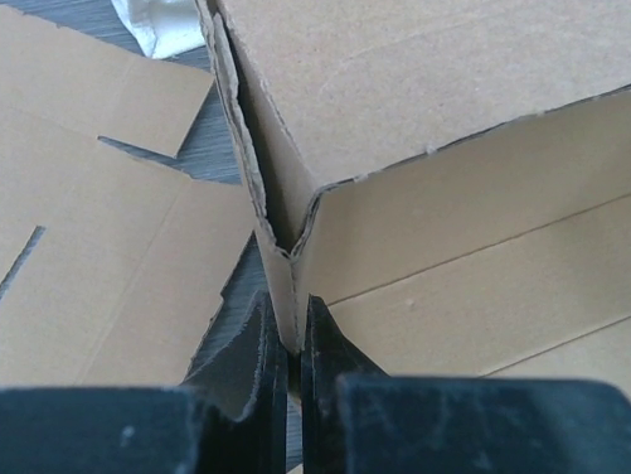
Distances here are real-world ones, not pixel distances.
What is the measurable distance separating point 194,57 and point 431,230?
0.193 metres

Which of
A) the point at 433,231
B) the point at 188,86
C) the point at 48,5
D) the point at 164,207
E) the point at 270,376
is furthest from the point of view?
the point at 48,5

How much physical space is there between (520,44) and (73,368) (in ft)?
0.785

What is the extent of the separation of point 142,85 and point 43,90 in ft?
0.208

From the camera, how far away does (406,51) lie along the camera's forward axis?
11.0cm

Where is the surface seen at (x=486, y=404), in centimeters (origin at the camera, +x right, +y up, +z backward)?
(1.2, -1.1, -3.4)

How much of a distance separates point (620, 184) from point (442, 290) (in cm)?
10.1

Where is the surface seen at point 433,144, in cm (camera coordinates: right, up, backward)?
(2.3, 1.8, -9.7)

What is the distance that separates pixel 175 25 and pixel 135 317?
17.8cm

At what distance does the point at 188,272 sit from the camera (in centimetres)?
26.1

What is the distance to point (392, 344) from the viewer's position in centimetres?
23.3

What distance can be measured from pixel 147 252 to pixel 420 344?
0.490 feet

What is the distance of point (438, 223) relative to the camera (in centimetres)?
20.9

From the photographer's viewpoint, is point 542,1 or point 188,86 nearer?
point 542,1

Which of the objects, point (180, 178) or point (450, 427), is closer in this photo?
point (450, 427)

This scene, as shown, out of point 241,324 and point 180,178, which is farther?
point 180,178

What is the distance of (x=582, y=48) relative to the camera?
11.3cm

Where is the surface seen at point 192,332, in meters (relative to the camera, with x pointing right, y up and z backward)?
(-0.063, -0.048, -0.250)

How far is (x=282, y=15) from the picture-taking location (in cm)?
11.3

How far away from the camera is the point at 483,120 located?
0.331ft

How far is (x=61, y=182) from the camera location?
0.279m

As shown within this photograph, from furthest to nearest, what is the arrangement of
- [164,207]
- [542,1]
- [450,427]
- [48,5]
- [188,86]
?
[48,5], [188,86], [164,207], [542,1], [450,427]

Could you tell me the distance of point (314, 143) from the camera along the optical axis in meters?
0.097
